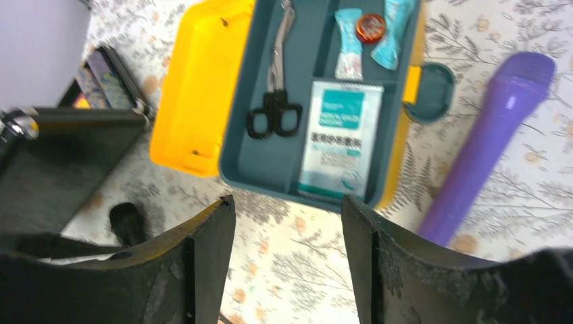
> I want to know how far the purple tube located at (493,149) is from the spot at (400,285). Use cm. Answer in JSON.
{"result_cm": 26.1}
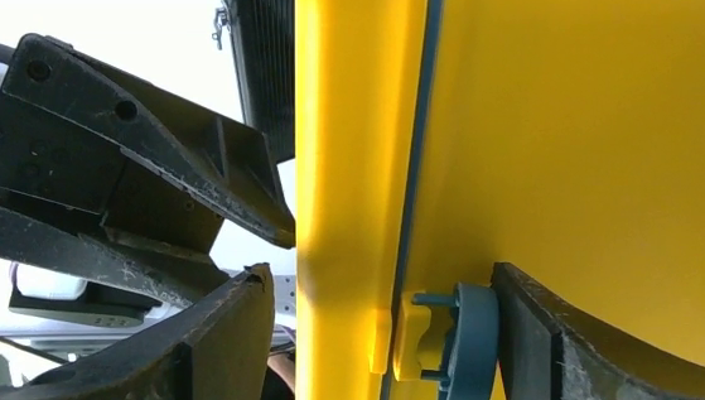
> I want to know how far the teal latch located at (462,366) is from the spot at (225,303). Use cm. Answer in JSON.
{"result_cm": 5.5}
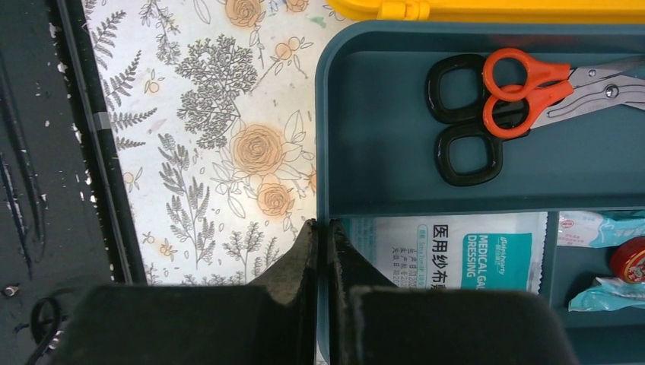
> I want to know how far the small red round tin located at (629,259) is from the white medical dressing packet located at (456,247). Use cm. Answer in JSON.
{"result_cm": 9.0}
